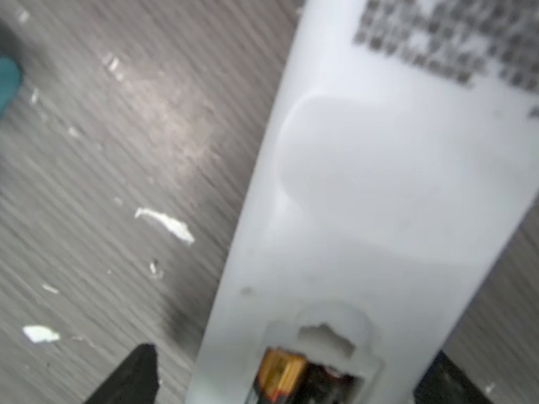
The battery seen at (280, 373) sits 2.1 cm from the gripper's fingertips.
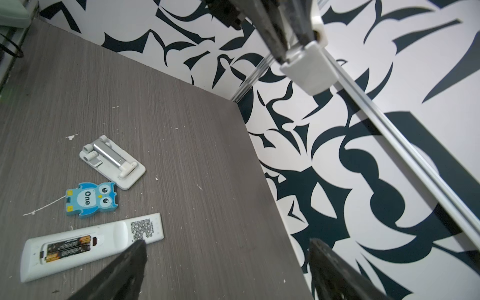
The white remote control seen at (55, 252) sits 29.2 cm from the gripper's fingertips.
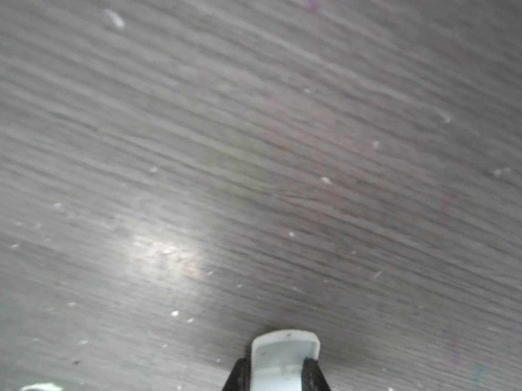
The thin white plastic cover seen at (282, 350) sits 0.7 cm from the gripper's fingertips.
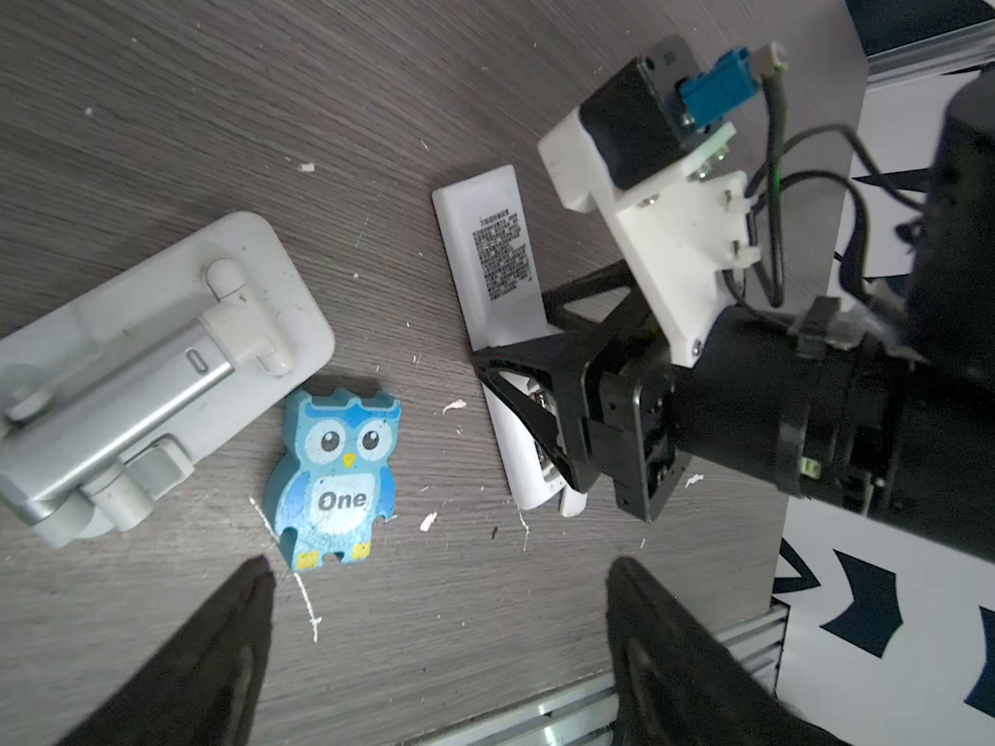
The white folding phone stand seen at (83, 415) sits 11.5 cm from the gripper's fingertips.
